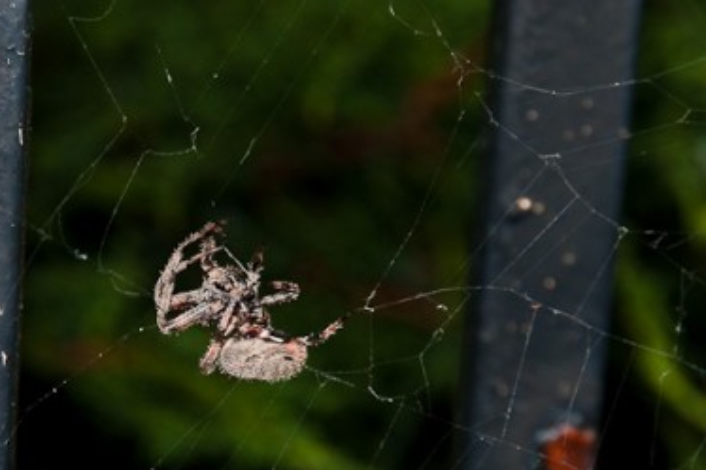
the spider in web @ (x=233, y=312) depth (from camera): 32 centimetres.
point-to-point distance the spider in web @ (x=233, y=312)–the spot at pixel (x=221, y=133): 5 centimetres.
distance camera to the spot at pixel (x=703, y=93): 37 centimetres.
farther from camera (the spot at pixel (x=576, y=76) vs the spot at pixel (x=350, y=353)): The spot at pixel (x=350, y=353).
